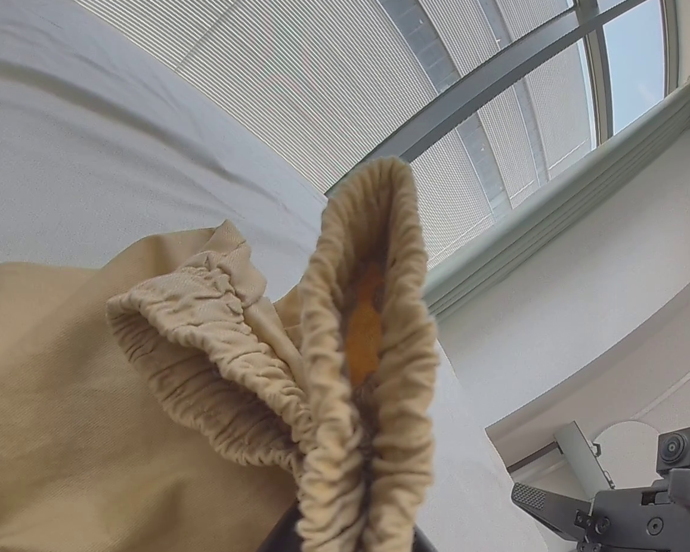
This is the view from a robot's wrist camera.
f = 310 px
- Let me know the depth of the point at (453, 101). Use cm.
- 122.9 cm.
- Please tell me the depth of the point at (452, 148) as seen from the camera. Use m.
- 1.377 m.
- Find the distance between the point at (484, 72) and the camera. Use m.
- 1.191 m.
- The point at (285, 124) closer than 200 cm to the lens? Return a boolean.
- True
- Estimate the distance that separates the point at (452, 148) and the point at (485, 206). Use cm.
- 47.1 cm.
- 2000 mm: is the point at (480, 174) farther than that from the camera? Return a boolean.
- False
